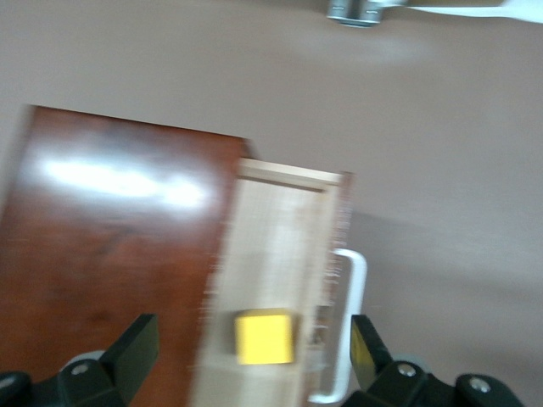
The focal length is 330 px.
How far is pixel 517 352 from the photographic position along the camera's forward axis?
0.47 m

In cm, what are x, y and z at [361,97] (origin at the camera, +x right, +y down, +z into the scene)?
(14.6, -18.3, 54.9)

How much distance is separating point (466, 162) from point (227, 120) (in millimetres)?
395

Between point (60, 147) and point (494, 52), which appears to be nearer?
point (60, 147)

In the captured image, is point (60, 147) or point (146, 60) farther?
point (146, 60)

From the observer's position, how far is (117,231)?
0.33 meters

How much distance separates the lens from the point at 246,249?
16.05 inches

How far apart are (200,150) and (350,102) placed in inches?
12.50

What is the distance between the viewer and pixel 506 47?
21.17 inches

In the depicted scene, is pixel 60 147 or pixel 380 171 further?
pixel 380 171

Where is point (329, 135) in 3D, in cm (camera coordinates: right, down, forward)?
(9.2, -11.9, 54.5)

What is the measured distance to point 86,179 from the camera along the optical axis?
345 millimetres

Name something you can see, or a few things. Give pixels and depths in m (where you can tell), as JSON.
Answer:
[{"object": "handle", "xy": [345, 326]}, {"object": "block", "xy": [264, 337], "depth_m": 0.354}]

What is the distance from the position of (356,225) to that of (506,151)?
26.4 cm

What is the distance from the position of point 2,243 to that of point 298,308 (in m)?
0.33

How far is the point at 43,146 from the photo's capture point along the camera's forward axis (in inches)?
14.05

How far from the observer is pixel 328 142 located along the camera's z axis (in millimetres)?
543

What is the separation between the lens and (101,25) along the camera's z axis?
623 mm
